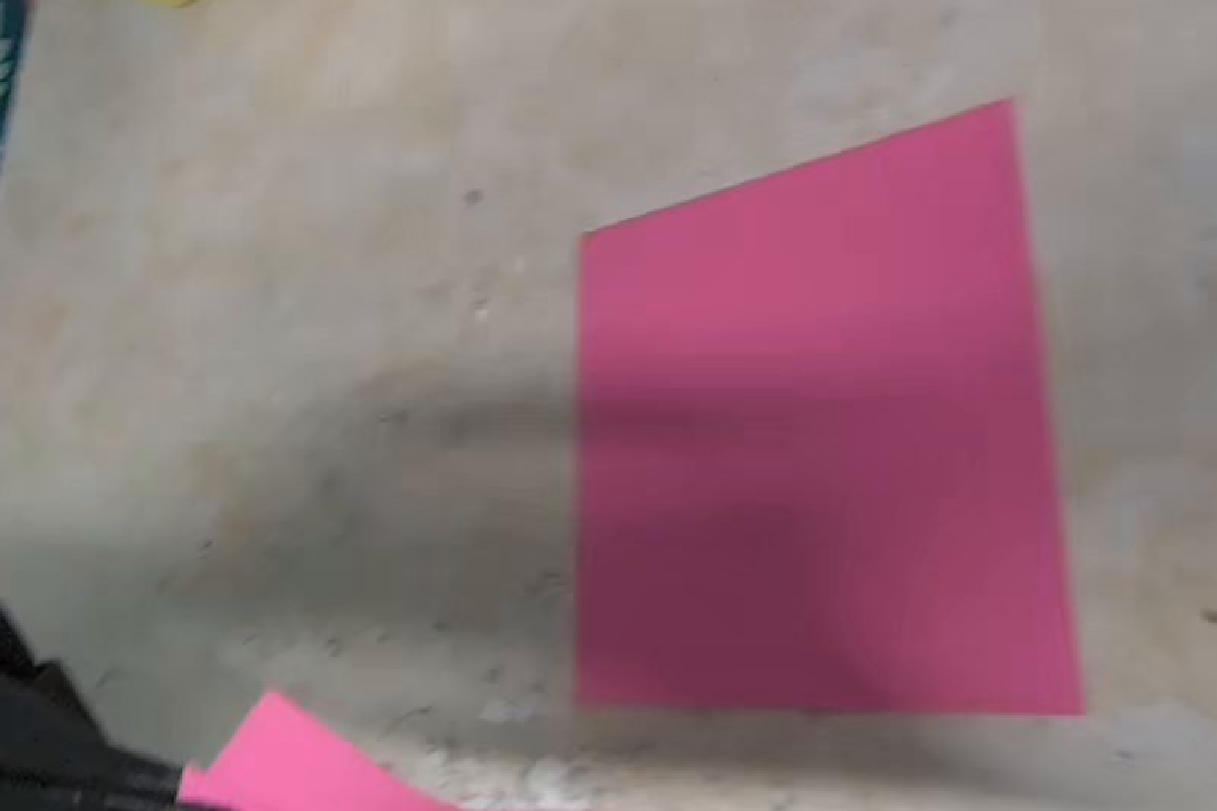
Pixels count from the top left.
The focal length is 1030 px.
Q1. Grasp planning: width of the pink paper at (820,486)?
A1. 135 millimetres

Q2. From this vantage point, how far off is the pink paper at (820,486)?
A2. 277 millimetres

